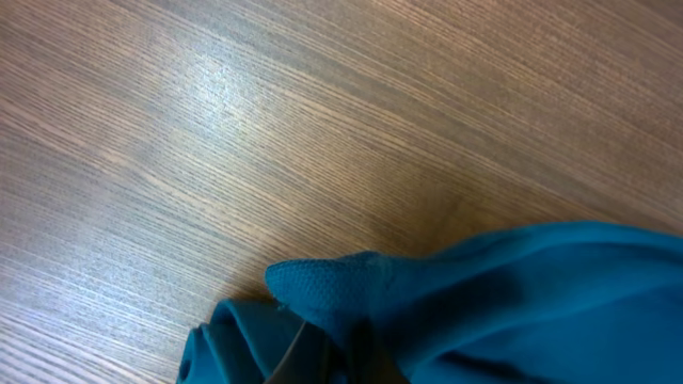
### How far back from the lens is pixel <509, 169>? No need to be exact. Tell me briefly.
I'd say 246 mm.

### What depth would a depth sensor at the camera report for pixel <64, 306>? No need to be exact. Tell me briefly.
Looks like 237 mm.

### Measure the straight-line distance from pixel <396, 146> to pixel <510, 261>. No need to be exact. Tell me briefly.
Straight line: 120 mm.

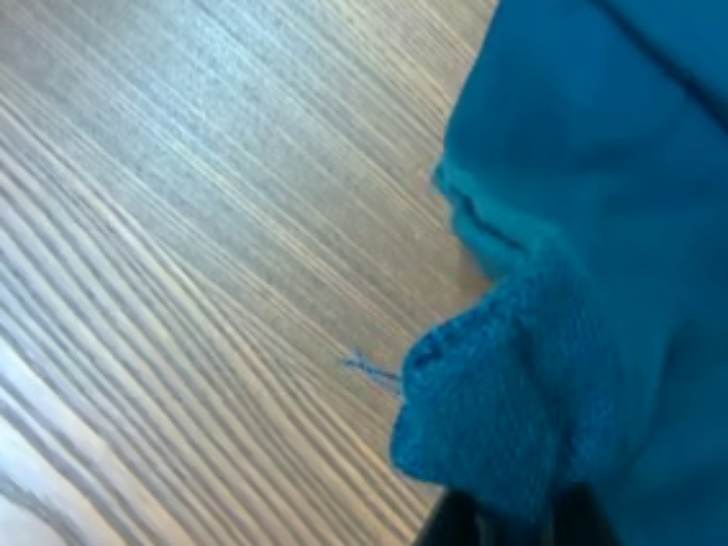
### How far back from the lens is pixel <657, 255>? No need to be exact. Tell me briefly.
I'd say 358 mm.

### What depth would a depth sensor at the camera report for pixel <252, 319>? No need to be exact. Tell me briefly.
Looks like 373 mm.

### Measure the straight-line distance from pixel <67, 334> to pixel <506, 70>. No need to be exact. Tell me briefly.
Straight line: 217 mm.

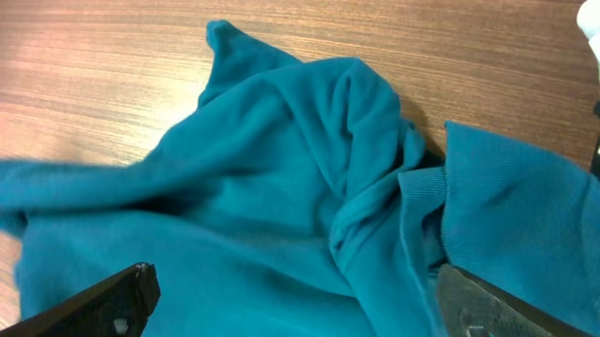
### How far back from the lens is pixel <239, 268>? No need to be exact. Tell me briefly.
I'd say 257 mm.

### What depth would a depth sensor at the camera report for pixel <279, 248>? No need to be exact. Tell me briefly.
Looks like 252 mm.

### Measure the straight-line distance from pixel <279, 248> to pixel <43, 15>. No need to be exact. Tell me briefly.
Straight line: 553 mm.

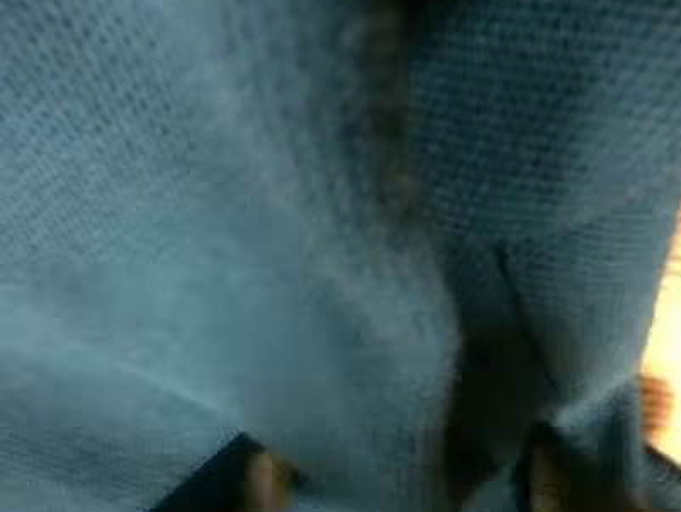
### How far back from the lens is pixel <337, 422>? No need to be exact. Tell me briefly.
I'd say 85 mm.

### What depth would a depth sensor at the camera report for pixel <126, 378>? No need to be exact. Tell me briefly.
Looks like 105 mm.

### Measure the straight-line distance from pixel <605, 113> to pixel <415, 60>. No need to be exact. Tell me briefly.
Straight line: 23 mm.

